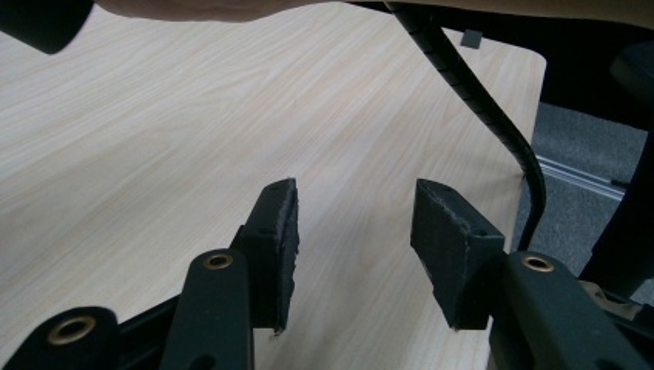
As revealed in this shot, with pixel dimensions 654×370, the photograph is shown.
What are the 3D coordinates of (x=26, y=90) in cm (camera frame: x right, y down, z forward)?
(-24.9, -7.9, 27.6)

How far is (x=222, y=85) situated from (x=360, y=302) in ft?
0.735

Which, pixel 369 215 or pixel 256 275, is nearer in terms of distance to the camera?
pixel 256 275

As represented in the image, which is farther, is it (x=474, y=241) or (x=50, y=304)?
(x=50, y=304)

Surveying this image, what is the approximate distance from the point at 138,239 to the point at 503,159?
0.251 meters

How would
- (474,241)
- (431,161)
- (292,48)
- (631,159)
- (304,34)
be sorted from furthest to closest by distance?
(631,159)
(304,34)
(292,48)
(431,161)
(474,241)

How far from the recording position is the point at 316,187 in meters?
0.220

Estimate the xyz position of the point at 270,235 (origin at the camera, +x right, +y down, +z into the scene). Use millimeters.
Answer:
(-13, 11, 75)

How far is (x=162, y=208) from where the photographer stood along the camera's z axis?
0.659 feet

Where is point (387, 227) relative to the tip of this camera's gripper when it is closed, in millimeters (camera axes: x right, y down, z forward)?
(27, 18, 87)

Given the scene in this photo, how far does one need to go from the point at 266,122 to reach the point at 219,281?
8.39 inches

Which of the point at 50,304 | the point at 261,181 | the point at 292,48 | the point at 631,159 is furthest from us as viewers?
the point at 631,159

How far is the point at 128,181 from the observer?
214 millimetres

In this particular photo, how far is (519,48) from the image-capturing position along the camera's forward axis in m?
0.384

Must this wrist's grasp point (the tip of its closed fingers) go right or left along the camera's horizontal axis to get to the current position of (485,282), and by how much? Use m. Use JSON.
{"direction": "right", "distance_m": 0.026}

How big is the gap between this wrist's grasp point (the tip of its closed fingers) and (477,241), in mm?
47

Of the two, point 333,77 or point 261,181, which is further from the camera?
point 333,77

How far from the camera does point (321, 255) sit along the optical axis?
0.608ft

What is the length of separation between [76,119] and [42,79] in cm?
7.8

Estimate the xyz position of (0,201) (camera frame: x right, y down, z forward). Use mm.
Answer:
(-195, 9, 198)

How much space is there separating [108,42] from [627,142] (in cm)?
175.5

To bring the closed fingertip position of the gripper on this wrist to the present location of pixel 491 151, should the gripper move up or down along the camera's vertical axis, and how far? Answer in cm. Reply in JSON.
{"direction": "up", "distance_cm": 3.3}

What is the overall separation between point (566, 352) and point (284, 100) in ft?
0.869

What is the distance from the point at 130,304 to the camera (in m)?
0.161

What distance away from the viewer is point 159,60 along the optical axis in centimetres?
31.9

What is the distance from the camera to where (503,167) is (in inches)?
9.57

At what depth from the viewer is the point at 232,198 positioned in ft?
0.689
